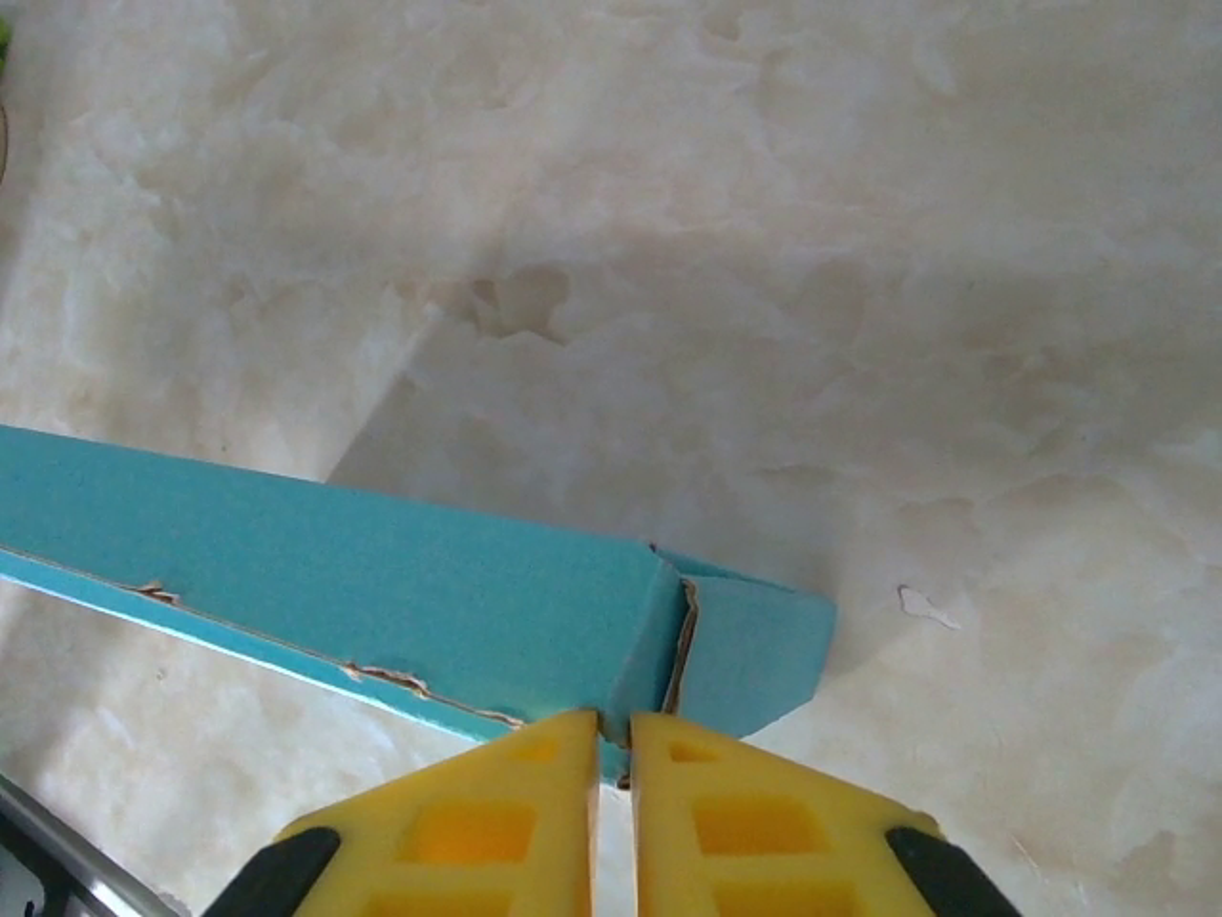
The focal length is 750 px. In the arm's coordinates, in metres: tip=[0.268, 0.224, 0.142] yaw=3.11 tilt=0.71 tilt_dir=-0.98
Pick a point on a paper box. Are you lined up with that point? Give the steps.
Paper box: pixel (468, 621)
Where the gripper would land, going straight down: (731, 687)
Offset right in the picture ~ -0.022 m
Offset up in the picture ~ 0.015 m
Picture right, in the arm's axes = (cos(yaw), sin(yaw)) = (cos(3.11), sin(3.11)) = (-1.000, 0.032)
Picture up, in the arm's axes = (-sin(yaw), cos(yaw)) = (-0.032, -1.000)
Move = offset right * picture right + offset up * picture up = -0.022 * (-1.000, 0.032) + 0.015 * (-0.032, -1.000) = (0.022, -0.016) m
New position = tip + move = (0.268, 0.224) + (0.022, -0.016) = (0.290, 0.208) m
Distance to move = sqrt(0.022**2 + (-0.016)**2) = 0.027 m
Lined up (within 0.02 m)? 0.027 >= 0.02, so no
